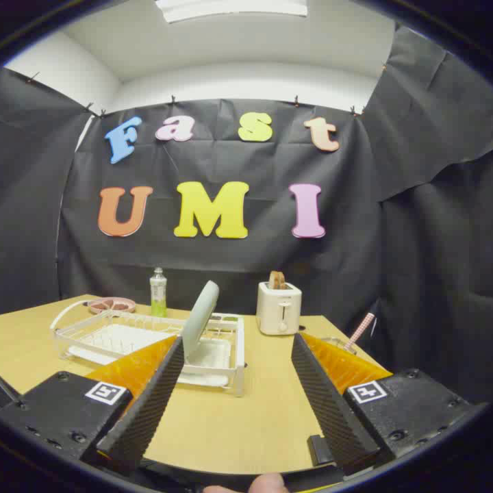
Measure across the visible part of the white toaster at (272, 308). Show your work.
True size ≈ 13.3 cm
Edge pixels: (257, 307), (300, 310)
Size in pixels = √((300 − 257)² + (310 − 307)²) = 43 px
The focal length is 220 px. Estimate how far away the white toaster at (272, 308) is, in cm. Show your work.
Distance = focal length × true size ÷ size in pixels = 220 × 13.3 ÷ 43 = 68.0 cm
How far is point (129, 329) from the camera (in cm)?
54.6
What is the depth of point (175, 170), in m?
1.010
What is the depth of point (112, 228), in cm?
98.3
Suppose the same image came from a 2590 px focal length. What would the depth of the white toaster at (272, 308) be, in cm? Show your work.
Distance = focal length × true size ÷ size in pixels = 2590 × 13.3 ÷ 43 = 801.1 cm
